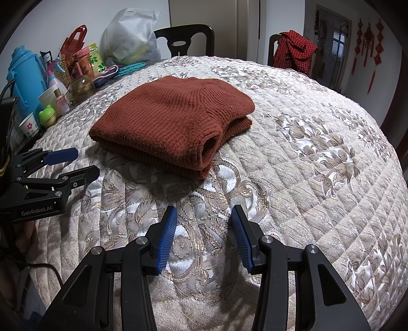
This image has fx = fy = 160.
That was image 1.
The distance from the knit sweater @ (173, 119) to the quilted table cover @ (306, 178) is 15.3 centimeters.
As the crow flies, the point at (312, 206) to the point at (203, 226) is 10.6 centimeters.
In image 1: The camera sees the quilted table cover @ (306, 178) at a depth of 14.3 centimeters.
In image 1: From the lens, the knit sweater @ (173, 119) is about 14.9 centimeters away.
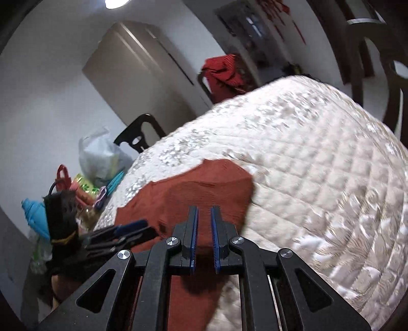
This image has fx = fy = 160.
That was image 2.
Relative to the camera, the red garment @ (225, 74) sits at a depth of 98.0 centimeters.
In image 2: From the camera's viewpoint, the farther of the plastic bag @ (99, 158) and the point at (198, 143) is the plastic bag @ (99, 158).
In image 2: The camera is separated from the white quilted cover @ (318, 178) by 15.6 centimeters.
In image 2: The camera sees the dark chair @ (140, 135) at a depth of 94.2 centimeters.
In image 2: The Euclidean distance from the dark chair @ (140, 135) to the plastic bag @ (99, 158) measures 30.4 centimeters.
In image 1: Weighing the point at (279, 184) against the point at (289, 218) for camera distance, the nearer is the point at (289, 218).
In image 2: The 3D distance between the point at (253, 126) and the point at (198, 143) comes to 17.0 centimeters.
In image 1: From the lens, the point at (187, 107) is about 16.3 centimeters away.
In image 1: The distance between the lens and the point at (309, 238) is 10.5 centimeters.
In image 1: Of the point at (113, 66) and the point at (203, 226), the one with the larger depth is the point at (113, 66).
